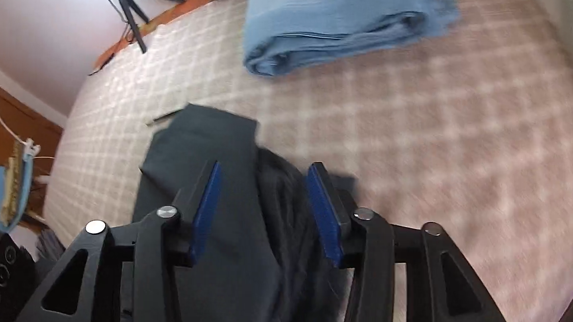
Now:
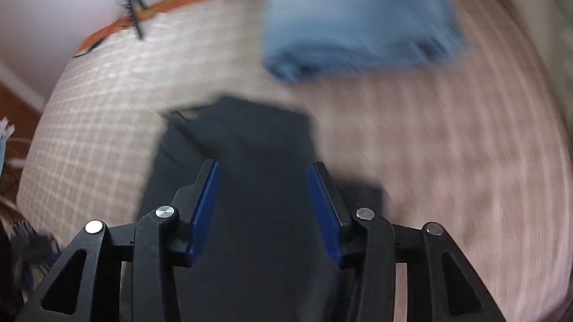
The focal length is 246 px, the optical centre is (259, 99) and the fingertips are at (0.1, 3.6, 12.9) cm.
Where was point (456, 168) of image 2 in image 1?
[451, 151]
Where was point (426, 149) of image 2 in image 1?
[416, 133]
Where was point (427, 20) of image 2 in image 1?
out of view
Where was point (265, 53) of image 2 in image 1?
[244, 50]
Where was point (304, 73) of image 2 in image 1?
[281, 64]
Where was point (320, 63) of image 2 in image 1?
[295, 52]
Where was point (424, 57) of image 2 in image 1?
[408, 31]
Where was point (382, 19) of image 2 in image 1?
out of view
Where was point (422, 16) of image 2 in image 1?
out of view
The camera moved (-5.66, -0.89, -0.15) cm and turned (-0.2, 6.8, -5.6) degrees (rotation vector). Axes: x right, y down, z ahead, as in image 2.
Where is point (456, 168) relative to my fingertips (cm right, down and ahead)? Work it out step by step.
Match in image 1: (451, 151)
Lens distortion: too large to triangulate
Depth: about 18.3 cm
Right of the camera: about 20.2 cm
Down from the camera: about 7.1 cm
From the fingertips = (right, down, depth) - fingertips = (20.2, 7.1, 18.3) - (0.1, 3.6, 12.9) = (20.1, 3.5, 5.4) cm
Between the fingers? no
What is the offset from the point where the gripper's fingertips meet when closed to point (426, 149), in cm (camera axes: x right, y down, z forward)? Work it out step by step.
Match in image 1: (416, 133)
Lens distortion: too large to triangulate
Depth: about 20.7 cm
Right of the camera: about 17.3 cm
Down from the camera: about 5.2 cm
From the fingertips = (right, down, depth) - fingertips = (17.3, 5.2, 20.7) - (0.1, 3.6, 12.9) = (17.2, 1.6, 7.8) cm
Between the fingers? no
